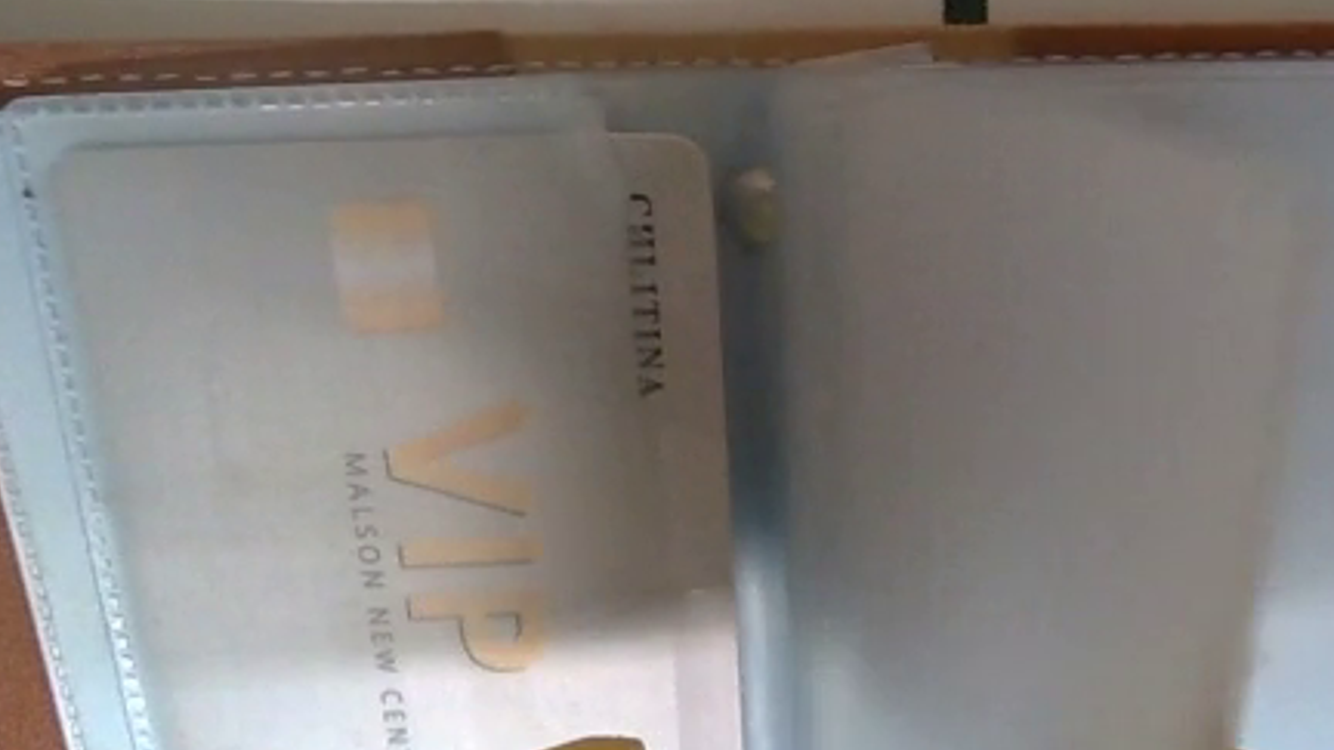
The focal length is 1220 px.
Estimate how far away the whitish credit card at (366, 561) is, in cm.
11.1
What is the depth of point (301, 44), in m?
0.105
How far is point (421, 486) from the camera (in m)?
0.106
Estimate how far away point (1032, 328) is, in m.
0.079
